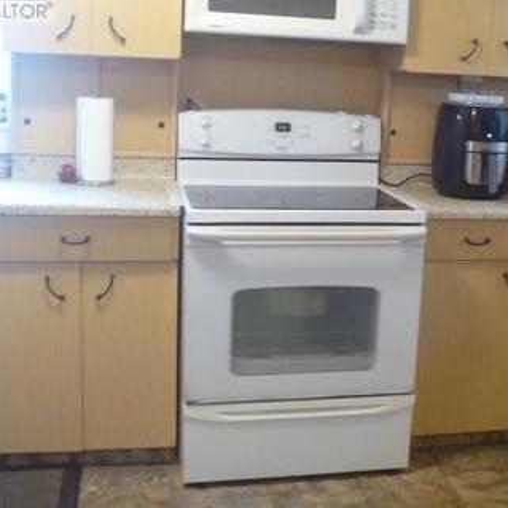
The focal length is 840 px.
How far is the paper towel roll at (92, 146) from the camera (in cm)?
289.6
